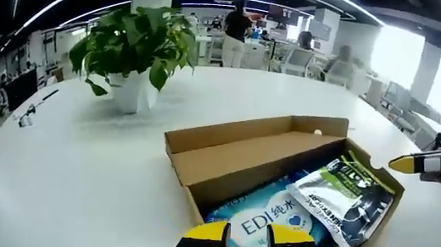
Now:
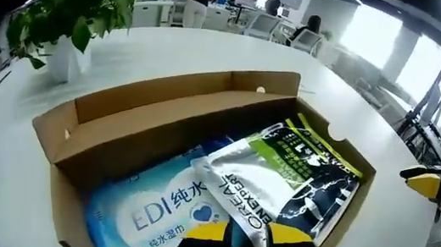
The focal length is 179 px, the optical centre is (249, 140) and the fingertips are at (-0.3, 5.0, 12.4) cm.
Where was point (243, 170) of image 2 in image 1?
[319, 191]
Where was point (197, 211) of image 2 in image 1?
[291, 219]
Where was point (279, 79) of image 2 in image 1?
[332, 124]
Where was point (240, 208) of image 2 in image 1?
[321, 215]
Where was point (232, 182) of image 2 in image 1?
[313, 199]
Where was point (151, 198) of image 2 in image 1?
[257, 212]
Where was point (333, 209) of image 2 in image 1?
[376, 215]
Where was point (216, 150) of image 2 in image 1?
[299, 179]
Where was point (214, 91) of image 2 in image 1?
[281, 132]
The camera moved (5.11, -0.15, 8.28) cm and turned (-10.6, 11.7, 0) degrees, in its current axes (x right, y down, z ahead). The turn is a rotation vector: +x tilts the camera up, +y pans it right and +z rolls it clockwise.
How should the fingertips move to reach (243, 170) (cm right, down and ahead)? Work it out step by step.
In image 1: (319, 191)
Lens distortion: too large to triangulate
Depth: about 15.9 cm
Right of the camera = (x - centre x) * depth / focal length = (243 - 249) * 15.9 / 179 = -0.5 cm
Down from the camera = (y - centre y) * depth / focal length = (170 - 140) * 15.9 / 179 = 2.7 cm
Offset = (right, down, depth) - fingertips = (-0.5, 2.7, 15.9) - (-0.3, 5.0, 12.4) = (-0.2, -2.3, 3.5) cm
Between the fingers? no
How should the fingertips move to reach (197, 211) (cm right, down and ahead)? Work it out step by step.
In image 1: (291, 219)
Lens distortion: too large to triangulate
Depth: about 13.6 cm
Right of the camera: about -4.3 cm
Down from the camera: about 5.9 cm
Offset = (right, down, depth) - fingertips = (-4.3, 5.9, 13.6) - (-0.3, 5.0, 12.4) = (-4.0, 0.9, 1.2) cm
Between the fingers? maybe
